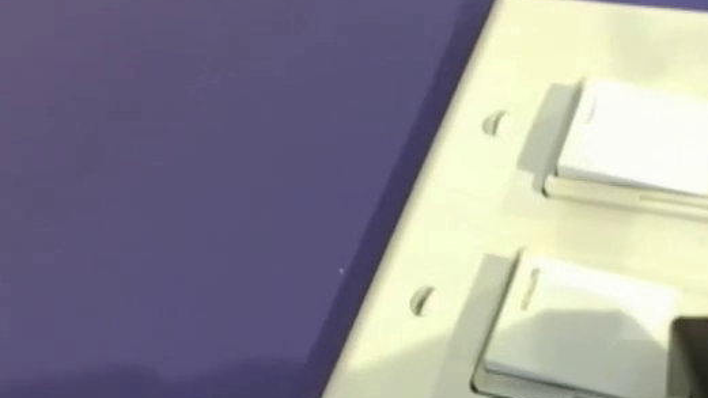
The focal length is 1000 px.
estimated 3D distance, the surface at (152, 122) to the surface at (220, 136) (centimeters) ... 2.0
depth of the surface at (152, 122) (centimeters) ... 26.0
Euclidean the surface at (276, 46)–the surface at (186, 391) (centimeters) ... 9.3
